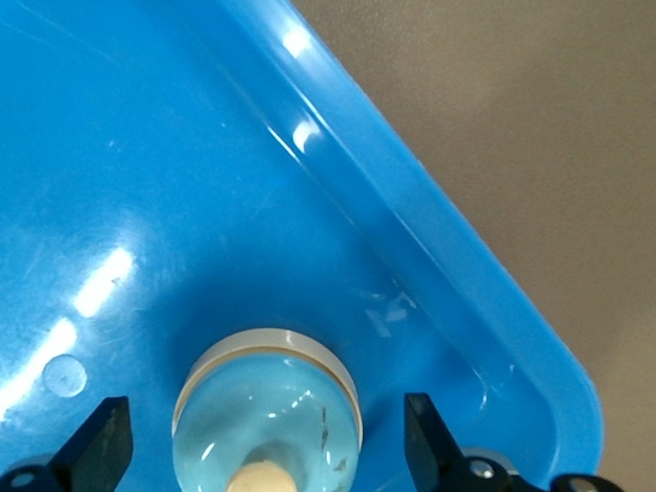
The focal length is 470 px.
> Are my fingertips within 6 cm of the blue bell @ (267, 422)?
yep
